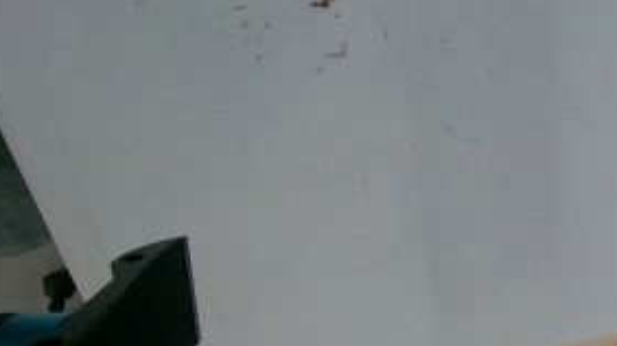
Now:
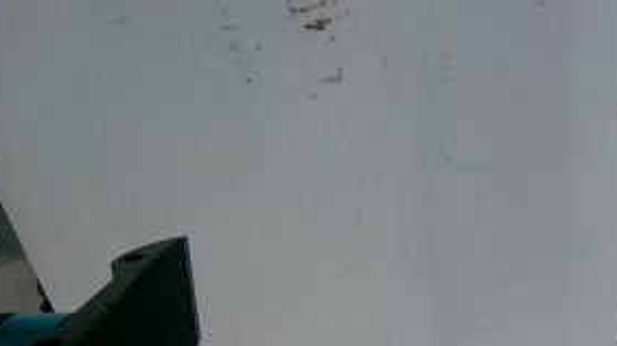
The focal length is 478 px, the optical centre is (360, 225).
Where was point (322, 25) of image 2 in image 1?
[327, 2]
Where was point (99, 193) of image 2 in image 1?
[119, 170]
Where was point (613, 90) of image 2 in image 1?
[601, 58]
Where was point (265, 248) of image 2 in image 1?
[277, 219]
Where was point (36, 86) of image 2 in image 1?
[58, 68]
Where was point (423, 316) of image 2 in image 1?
[429, 282]
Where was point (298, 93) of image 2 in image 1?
[306, 68]
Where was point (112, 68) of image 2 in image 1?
[130, 49]
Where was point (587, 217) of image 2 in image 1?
[581, 181]
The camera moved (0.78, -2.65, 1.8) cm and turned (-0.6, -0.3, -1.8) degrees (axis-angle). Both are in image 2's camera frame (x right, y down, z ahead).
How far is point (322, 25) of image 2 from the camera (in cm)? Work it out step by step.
Match in image 1: (327, 2)
Lens distortion: small
Without the rotation = (327, 2) rotated by (0.6, 0.3, 1.8) degrees = (336, -5)
Disparity in y = -5 - 25 = -30 px
Pixels from centre = -5 - 225 = -230 px
Depth = (focal length · move down - pixels from centre · move ahead) / disparity = (478 · (-2.65) - (-230) · 1.8) / (-30) = (-1266.7 - (-414)) / (-30) = -852.7 / (-30) = 28.4 cm
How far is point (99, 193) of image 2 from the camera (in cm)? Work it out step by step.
Match in image 1: (119, 170)
Lens distortion: small
Without the rotation = (119, 170) rotated by (0.6, 0.3, 1.8) degrees = (124, 158)
Disparity in y = 158 - 193 = -35 px
Pixels from centre = 158 - 225 = -67 px
Depth = (focal length · move down - pixels from centre · move ahead) / disparity = (478 · (-2.65) - (-67) · 1.8) / (-35) = (-1266.7 - (-120.6)) / (-35) = -1146.1 / (-35) = 32.7 cm
